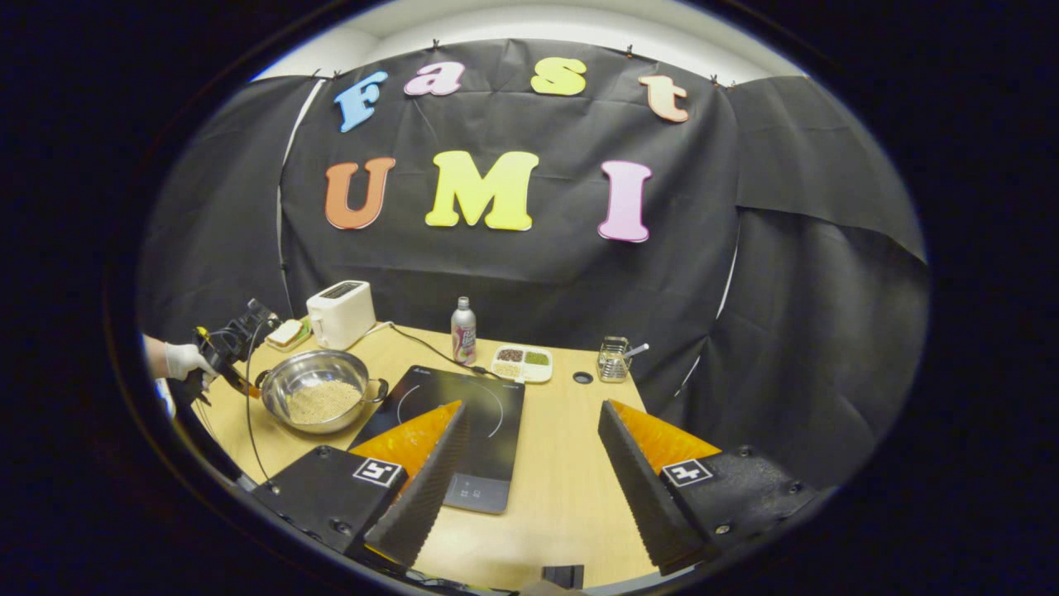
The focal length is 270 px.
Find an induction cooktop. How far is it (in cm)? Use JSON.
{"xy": [428, 387], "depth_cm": 52.6}
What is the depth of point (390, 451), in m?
0.082
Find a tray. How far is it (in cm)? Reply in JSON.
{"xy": [509, 367], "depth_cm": 68.7}
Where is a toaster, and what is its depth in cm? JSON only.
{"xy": [340, 307], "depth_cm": 62.3}
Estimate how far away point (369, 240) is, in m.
0.836
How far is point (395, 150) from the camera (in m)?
0.706
